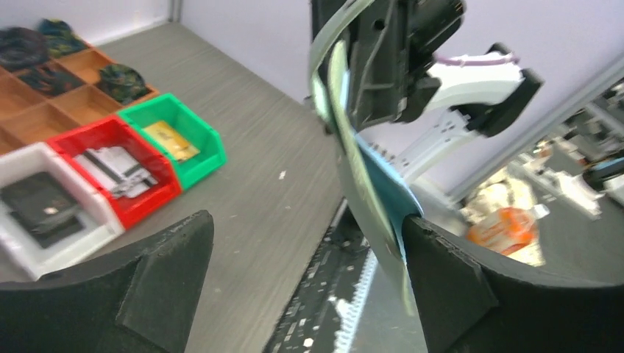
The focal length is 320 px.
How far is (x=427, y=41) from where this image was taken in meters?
0.293

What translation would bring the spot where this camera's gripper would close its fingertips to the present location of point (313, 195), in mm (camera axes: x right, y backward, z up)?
(7, -605, -22)

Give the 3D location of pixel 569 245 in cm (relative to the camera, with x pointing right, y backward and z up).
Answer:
(242.2, -295.0, -62.6)

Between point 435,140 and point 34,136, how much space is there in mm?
717

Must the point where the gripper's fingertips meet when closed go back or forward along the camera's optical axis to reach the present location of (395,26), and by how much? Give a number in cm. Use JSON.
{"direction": "forward", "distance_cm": 6.1}

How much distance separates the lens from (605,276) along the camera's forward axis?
9.461 feet

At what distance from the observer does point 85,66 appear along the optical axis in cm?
66.2

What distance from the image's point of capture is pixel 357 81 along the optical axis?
0.185m

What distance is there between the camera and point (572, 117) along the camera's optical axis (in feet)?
2.757

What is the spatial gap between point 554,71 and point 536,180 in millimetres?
725

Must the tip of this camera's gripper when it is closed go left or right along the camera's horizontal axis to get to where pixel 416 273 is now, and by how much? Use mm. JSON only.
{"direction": "right", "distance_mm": 44}

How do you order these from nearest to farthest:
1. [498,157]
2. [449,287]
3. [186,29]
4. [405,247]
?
[449,287], [405,247], [498,157], [186,29]

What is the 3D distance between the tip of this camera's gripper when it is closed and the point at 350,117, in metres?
0.062

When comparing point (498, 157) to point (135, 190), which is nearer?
point (135, 190)

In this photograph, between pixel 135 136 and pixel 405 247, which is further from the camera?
pixel 135 136

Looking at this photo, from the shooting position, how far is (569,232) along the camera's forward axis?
3.091m

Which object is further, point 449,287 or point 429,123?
point 429,123

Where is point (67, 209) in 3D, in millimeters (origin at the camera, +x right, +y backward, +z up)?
(-380, -489, -49)

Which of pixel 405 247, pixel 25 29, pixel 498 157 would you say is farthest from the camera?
pixel 498 157

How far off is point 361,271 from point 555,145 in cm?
105.3

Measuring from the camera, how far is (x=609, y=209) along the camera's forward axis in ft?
12.565

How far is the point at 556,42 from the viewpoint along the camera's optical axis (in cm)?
65.5

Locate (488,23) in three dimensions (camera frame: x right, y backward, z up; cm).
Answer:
(38.2, -68.1, 33.6)

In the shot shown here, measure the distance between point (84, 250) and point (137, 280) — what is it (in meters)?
0.477

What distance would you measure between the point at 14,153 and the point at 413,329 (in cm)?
75.0

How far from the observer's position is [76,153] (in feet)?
1.787

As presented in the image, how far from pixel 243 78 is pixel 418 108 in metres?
0.681
